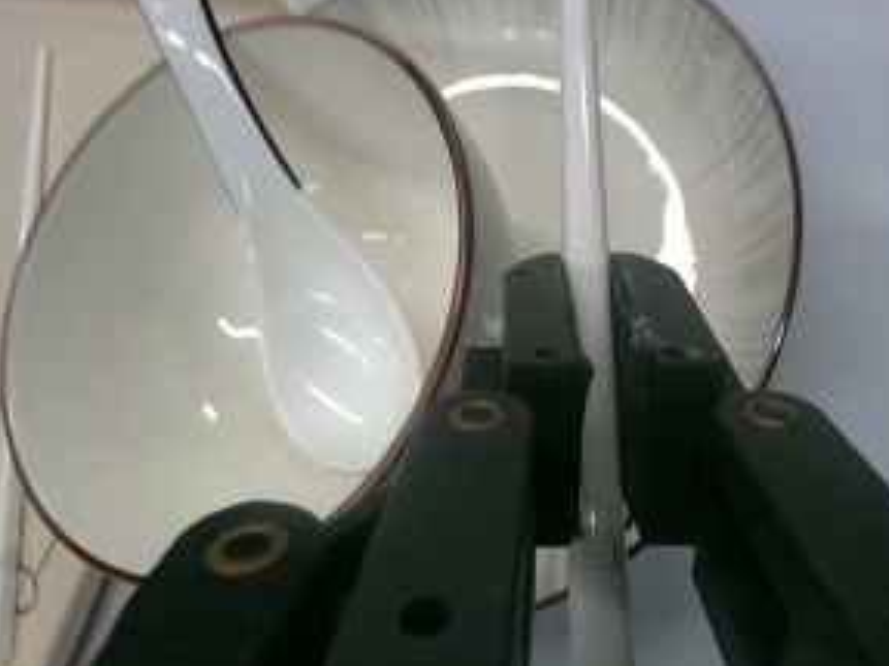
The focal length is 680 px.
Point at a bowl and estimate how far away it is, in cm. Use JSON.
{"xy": [150, 438], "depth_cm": 15.6}
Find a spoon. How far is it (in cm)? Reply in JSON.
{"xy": [342, 360], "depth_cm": 16.3}
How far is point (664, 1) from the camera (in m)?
0.165
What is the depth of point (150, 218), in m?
0.163
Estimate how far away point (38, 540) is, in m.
0.221
